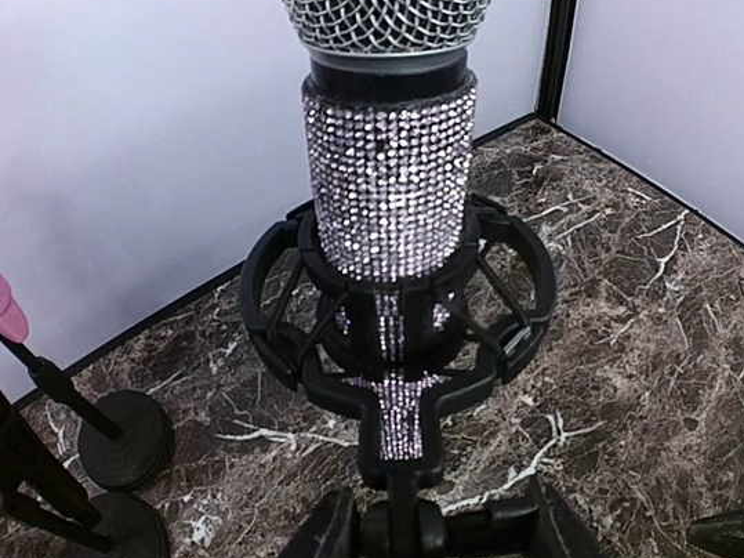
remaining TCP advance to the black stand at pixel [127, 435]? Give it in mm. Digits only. 202
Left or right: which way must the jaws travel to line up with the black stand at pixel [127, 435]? left
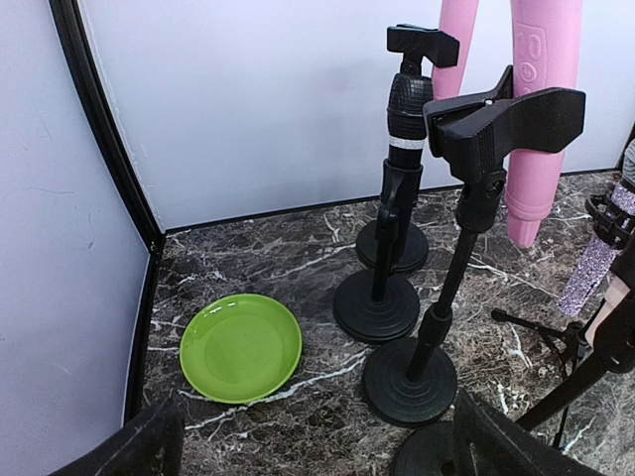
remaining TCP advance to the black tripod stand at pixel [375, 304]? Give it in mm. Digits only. 281
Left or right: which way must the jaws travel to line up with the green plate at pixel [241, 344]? left
